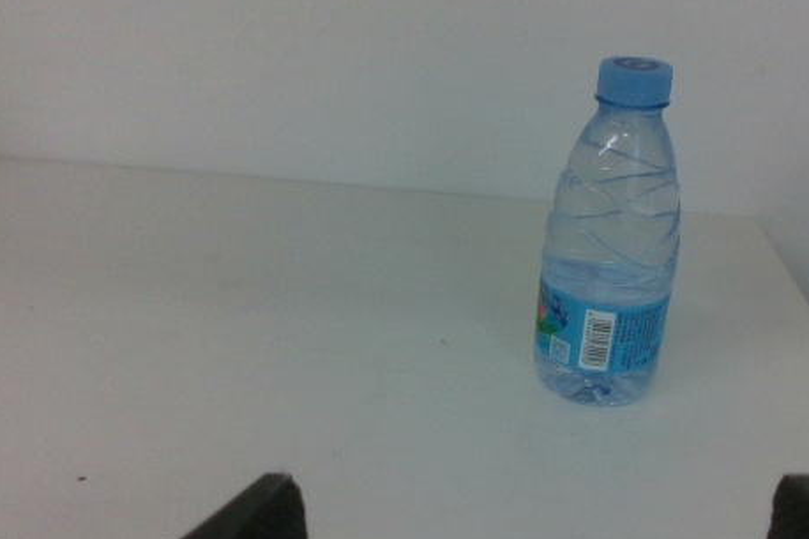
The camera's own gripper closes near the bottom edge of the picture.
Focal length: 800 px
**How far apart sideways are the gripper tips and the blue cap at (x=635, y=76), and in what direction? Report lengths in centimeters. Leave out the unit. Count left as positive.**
-5.1

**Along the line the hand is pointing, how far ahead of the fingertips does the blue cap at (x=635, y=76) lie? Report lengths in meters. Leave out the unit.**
0.261

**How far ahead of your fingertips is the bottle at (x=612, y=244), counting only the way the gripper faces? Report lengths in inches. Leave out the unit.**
10.2

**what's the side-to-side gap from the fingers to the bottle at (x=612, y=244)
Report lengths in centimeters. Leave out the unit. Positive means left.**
-4.4

